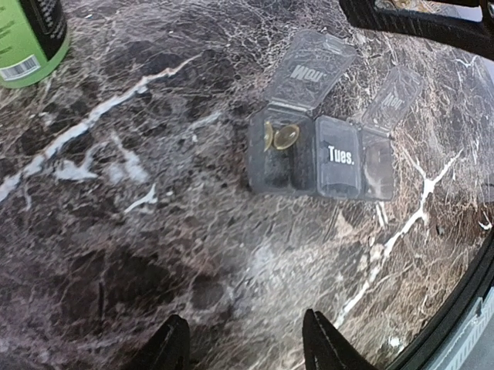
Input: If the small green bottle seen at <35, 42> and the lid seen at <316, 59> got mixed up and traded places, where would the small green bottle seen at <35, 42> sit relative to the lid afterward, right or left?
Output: right
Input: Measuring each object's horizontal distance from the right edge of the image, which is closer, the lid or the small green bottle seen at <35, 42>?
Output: the lid
